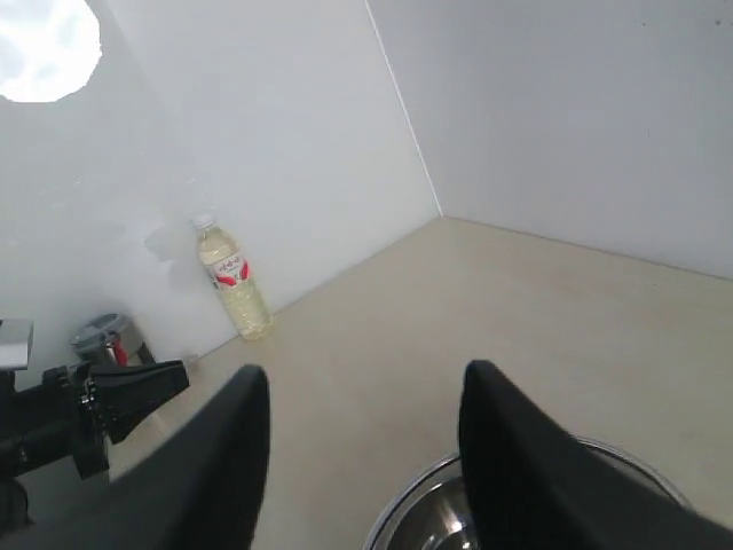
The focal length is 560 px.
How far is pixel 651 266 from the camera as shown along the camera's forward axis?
0.737 m

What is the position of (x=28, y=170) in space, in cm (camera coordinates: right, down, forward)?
(-46.2, -11.2, 78.0)

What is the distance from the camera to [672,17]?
21.67 inches

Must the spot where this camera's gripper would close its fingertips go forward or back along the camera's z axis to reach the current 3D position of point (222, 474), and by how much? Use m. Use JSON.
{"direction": "back", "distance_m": 0.033}

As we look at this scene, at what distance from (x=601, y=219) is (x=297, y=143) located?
49.5cm

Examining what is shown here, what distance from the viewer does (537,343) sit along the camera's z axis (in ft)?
2.220

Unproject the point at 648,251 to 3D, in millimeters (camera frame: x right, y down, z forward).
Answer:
(360, -1, 723)

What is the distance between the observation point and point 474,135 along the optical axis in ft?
2.987

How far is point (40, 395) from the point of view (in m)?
0.440

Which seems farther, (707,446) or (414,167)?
(414,167)

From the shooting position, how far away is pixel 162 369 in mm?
445

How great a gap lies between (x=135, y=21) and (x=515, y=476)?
34.21 inches

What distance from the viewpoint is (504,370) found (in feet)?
2.134

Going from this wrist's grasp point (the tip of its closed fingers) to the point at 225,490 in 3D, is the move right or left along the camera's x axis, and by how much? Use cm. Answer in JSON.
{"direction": "left", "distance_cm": 2.1}

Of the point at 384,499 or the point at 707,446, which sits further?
the point at 384,499

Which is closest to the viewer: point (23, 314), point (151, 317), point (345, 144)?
point (23, 314)

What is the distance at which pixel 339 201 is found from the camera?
3.356 ft

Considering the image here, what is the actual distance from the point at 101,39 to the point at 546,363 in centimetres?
72.0

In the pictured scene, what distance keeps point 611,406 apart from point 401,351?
0.293 m

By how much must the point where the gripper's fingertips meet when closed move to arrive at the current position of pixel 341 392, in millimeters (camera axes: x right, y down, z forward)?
(-30, 150, 610)

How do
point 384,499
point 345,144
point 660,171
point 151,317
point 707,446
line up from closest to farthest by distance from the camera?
1. point 707,446
2. point 384,499
3. point 660,171
4. point 151,317
5. point 345,144

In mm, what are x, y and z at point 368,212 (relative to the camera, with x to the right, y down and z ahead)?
(5, -74, 1059)

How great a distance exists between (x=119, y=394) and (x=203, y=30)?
60.2cm

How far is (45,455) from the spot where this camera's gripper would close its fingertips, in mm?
413

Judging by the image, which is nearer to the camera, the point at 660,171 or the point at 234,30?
the point at 660,171

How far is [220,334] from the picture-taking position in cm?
96.4

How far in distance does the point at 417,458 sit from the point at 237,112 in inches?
23.42
